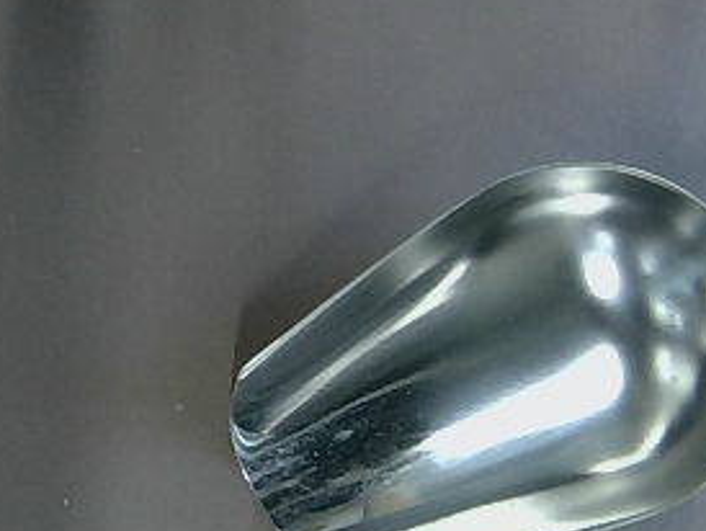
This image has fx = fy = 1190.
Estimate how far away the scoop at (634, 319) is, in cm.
31.7
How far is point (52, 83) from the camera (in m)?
0.359
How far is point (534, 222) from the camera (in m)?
0.326
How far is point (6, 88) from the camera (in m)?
0.359
